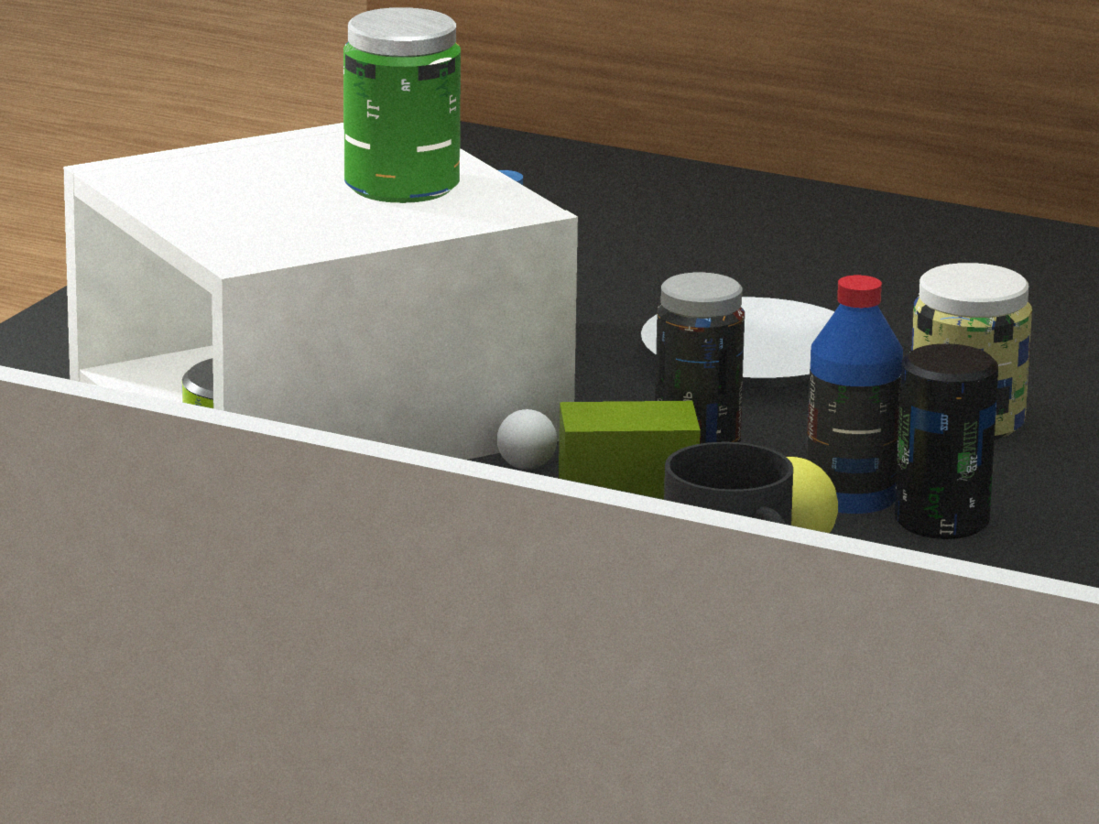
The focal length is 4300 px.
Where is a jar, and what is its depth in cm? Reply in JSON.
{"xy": [702, 351], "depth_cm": 302.4}
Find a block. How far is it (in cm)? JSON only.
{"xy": [624, 442], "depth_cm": 298.1}
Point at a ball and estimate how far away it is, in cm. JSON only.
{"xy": [527, 439], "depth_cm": 303.9}
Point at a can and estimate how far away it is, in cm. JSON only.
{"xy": [946, 440], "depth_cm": 292.9}
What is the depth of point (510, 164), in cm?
369.7
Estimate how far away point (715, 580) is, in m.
2.45
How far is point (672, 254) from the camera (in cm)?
348.9
